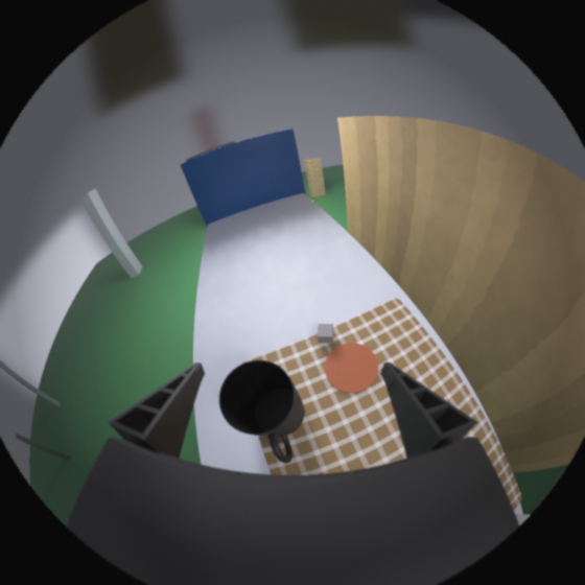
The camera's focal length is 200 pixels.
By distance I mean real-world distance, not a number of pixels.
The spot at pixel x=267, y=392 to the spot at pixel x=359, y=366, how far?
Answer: 0.167 metres.
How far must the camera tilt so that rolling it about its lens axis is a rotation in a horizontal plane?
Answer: 44 degrees.
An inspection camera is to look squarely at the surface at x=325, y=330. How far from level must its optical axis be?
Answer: 89 degrees.
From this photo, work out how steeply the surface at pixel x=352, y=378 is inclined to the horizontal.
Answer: 0 degrees.
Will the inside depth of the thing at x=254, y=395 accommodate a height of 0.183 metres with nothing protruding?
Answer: Nope.
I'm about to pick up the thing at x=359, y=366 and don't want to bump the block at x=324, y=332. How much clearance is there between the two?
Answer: 0.012 metres.
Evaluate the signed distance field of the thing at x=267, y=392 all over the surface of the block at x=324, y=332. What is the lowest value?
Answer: 0.104 metres.
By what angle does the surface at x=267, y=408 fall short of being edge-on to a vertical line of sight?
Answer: 90 degrees.
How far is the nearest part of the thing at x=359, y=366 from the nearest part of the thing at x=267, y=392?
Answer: 0.056 metres.
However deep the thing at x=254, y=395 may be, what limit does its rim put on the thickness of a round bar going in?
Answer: 0.093 metres.
